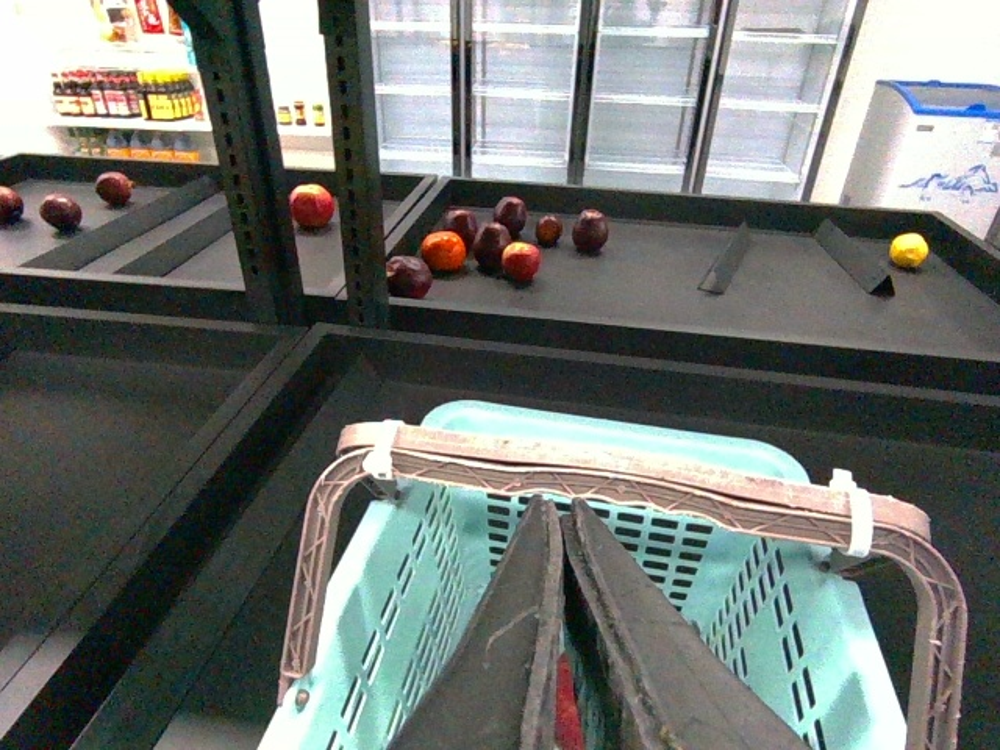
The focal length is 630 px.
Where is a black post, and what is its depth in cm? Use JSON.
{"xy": [346, 27], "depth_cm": 68.2}
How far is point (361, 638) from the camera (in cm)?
35.3
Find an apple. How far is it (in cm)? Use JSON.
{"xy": [522, 258], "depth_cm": 120.4}
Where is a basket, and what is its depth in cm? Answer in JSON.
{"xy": [783, 621], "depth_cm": 40.4}
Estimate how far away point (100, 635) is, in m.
0.478
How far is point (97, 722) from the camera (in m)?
0.459
